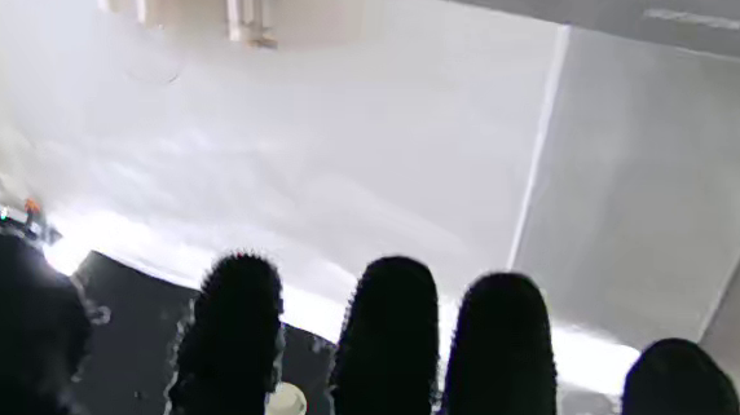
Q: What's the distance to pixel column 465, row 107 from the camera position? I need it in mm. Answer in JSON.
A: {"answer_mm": 585}
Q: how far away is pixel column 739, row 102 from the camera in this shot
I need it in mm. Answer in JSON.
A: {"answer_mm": 481}
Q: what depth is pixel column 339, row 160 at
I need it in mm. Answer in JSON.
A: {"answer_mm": 685}
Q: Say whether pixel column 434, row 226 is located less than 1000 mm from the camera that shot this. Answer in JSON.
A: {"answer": true}
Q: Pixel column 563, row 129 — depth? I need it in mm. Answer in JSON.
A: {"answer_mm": 552}
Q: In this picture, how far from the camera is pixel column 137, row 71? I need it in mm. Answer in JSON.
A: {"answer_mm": 779}
